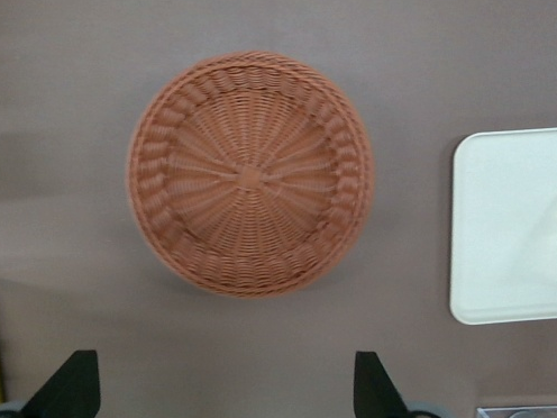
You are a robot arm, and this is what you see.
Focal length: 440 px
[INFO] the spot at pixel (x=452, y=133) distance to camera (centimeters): 58
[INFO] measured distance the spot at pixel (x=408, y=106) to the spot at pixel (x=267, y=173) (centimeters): 20
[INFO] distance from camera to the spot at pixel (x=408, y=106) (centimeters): 57
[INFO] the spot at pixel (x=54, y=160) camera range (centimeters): 56
